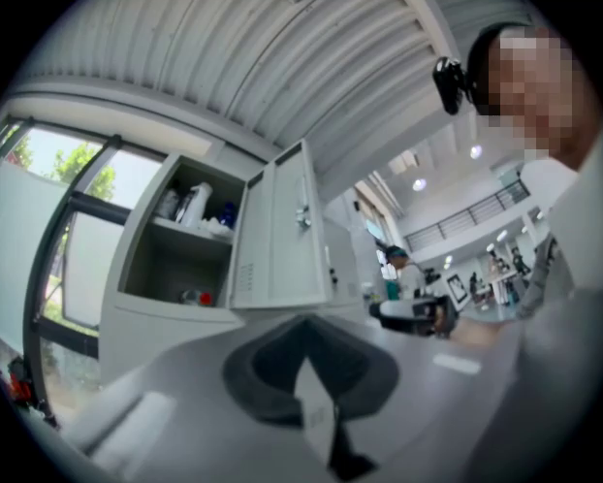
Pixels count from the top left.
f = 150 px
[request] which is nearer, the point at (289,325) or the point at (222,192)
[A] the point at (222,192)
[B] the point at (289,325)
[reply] [B]
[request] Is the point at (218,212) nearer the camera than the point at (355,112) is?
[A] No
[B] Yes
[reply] [B]
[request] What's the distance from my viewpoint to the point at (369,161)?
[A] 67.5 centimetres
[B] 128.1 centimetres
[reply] [B]
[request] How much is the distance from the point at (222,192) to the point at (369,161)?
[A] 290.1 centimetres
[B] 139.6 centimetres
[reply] [B]
